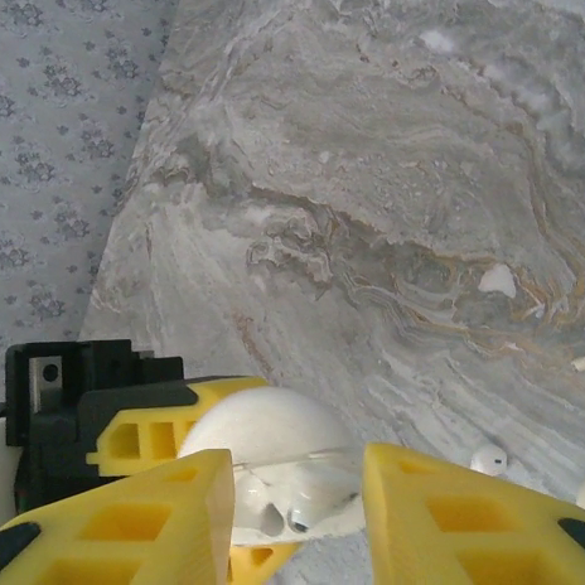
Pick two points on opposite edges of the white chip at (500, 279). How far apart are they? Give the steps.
Actual size ~ 1.7 cm
Edges: (483, 275), (513, 282)
Apparent size = sqrt((513 - 483)**2 + (282 - 275)**2) = 31 px
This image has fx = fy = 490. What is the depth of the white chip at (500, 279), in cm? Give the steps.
Distance = focal length * actual size / apparent size = 490 * 1.7 / 31 = 26.9 cm
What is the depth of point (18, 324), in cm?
64.9
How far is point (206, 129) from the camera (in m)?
0.533
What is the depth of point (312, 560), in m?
0.320
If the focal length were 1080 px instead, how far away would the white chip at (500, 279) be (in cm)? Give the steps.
Distance = focal length * actual size / apparent size = 1080 * 1.7 / 31 = 59.2 cm
